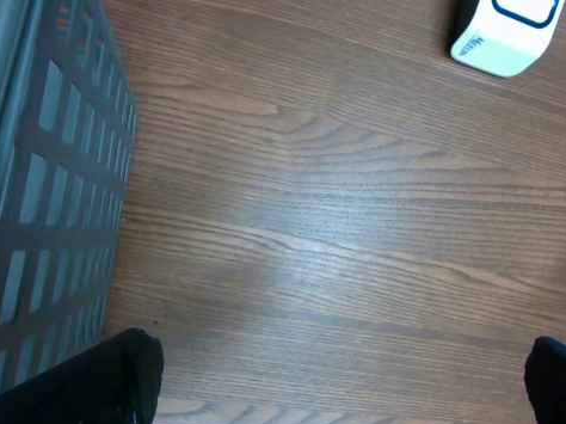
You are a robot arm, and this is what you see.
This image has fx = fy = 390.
(1) Tell me the sideways distance I'd have to cover to line up with the white scanner. Give it in centimeters.
Solution: Right: 16.1 centimetres.
(2) I need the approach-axis distance from the fingertips to the white scanner. Give it in centimeters.
Solution: 35.4 centimetres.
